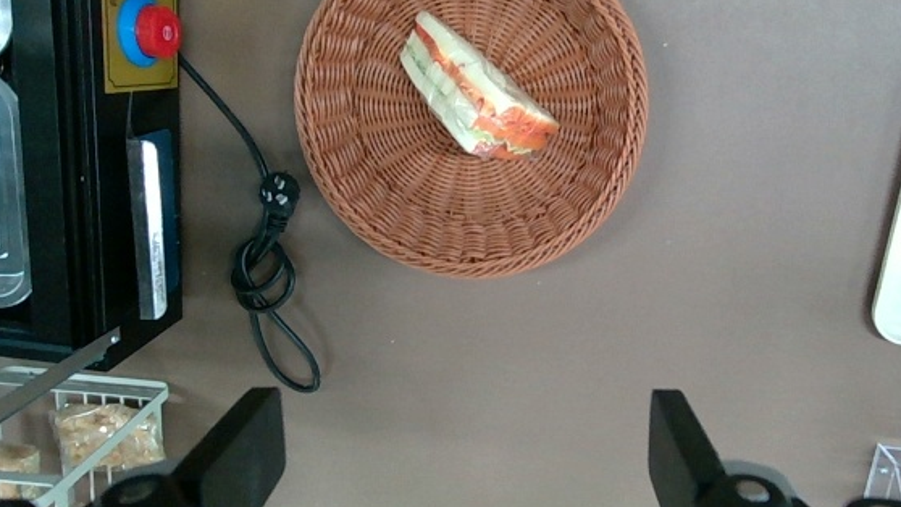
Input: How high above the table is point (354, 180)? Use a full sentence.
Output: Point (354, 180) is 0.04 m above the table.
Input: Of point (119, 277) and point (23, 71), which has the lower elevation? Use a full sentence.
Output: The one that's lower is point (119, 277).
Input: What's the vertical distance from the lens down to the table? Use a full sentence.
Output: The camera is 0.57 m above the table.
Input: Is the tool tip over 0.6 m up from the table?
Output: No
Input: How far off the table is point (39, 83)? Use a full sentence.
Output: Point (39, 83) is 0.15 m above the table.
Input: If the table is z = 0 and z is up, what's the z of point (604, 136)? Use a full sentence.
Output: Point (604, 136) is 0.03 m above the table.
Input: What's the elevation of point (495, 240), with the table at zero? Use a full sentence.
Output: Point (495, 240) is 0.03 m above the table.
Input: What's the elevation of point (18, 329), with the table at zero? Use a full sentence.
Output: Measured up from the table, point (18, 329) is at 0.14 m.
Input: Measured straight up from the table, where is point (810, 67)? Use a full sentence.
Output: Relative to the table, the height of point (810, 67) is 0.00 m.
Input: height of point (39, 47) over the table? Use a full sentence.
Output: Relative to the table, the height of point (39, 47) is 0.14 m.
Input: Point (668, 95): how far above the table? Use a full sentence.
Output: Relative to the table, the height of point (668, 95) is 0.00 m.
